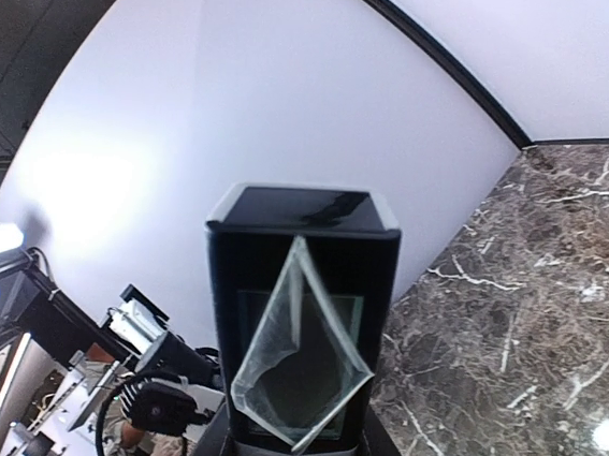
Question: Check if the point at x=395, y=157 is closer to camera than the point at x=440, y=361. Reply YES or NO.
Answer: NO

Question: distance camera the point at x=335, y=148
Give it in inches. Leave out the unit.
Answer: 29.2

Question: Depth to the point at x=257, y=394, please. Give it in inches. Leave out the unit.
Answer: 2.6

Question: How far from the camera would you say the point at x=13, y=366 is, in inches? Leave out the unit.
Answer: 160.0

